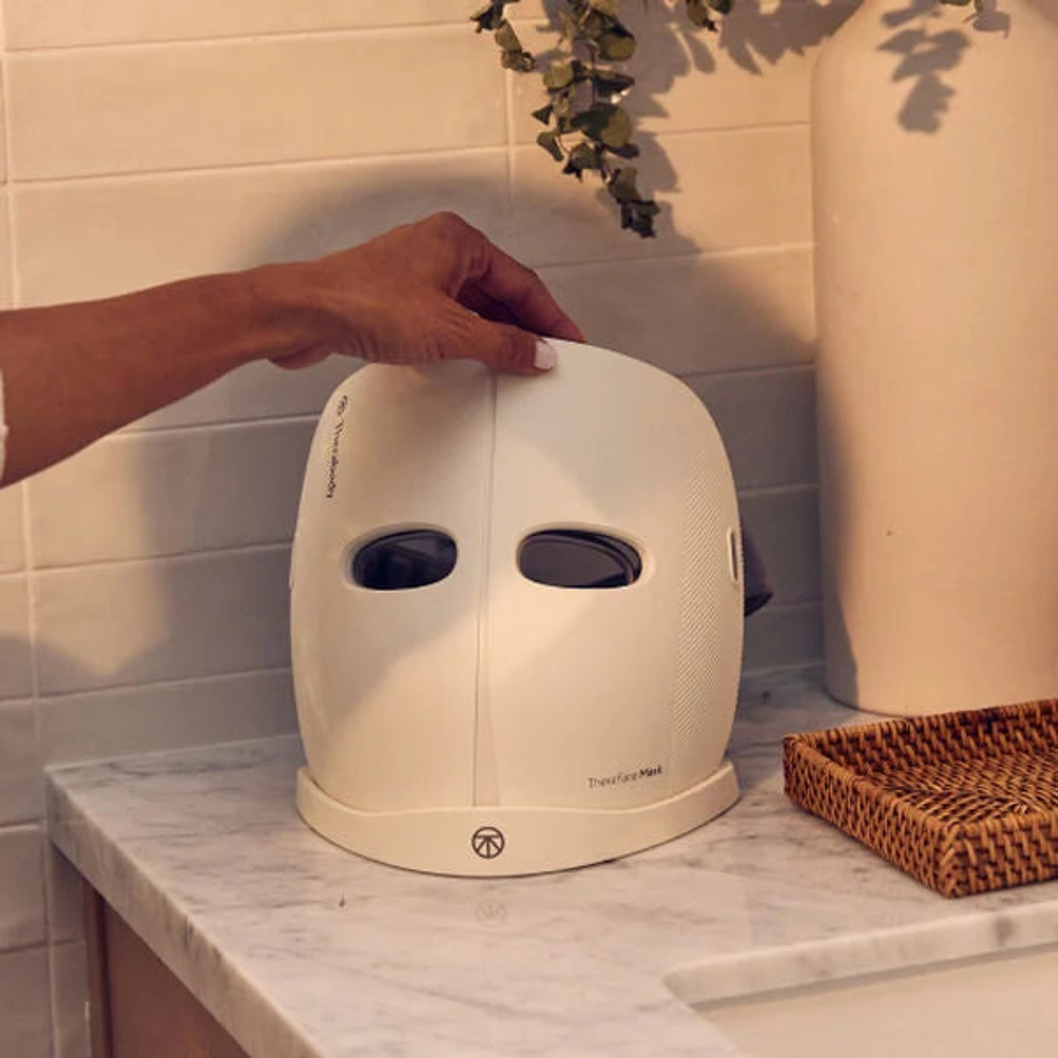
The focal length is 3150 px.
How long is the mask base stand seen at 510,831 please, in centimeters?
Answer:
19
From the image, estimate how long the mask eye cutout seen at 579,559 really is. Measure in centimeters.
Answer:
6
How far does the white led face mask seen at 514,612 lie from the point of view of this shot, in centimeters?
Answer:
138
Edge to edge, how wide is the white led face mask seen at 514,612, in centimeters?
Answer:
20
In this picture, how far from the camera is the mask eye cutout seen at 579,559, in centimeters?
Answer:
146
